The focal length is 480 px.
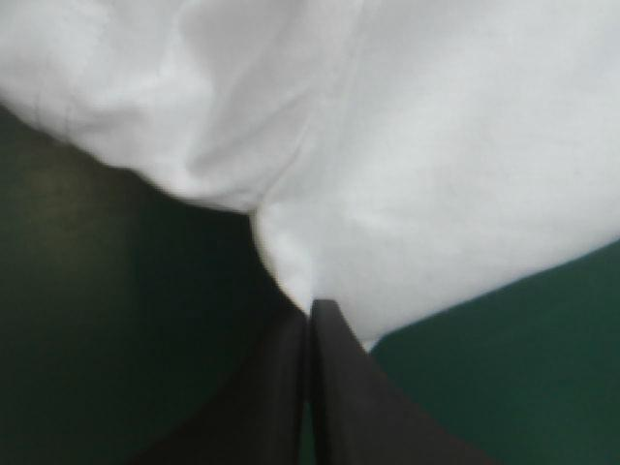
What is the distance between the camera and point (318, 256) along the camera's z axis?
127 millimetres

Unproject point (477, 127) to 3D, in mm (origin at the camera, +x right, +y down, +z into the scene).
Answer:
(46, -22, 129)

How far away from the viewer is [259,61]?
0.387 feet

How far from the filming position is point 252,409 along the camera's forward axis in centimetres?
7.2

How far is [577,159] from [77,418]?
0.160 meters

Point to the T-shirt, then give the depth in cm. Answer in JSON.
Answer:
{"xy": [436, 174], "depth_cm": 12.9}

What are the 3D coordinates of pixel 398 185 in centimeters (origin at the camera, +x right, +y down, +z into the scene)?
(2.5, -0.6, 12.7)

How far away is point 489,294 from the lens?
14.0cm

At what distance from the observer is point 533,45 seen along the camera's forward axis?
128 millimetres

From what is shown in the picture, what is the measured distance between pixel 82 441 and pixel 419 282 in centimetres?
11.0

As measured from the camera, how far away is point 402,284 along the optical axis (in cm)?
12.9

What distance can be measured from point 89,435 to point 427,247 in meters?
0.114

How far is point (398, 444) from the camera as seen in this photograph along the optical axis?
0.062 meters

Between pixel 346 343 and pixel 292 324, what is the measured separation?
13mm

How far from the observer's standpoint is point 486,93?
0.129 m
